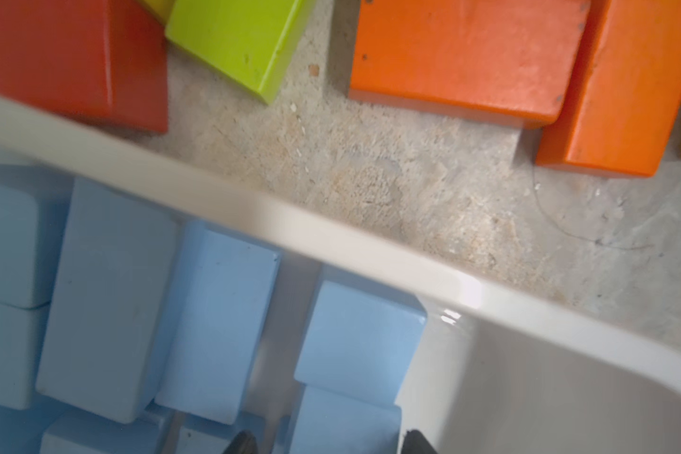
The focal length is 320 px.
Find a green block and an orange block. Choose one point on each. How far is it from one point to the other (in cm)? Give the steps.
Green block: at (242, 5), depth ≈ 8.5 cm
Orange block: at (465, 47), depth ≈ 8.6 cm
Difference across the image ≈ 6.1 cm
Depth difference = 8.6 − 8.5 = 0.1 cm
Distance = √(difference across the image² + depth difference²) = √(6.1² + 0.1²) = 6.1 cm
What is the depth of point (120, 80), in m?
0.08
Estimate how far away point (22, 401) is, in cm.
8.8
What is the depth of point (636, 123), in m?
0.09
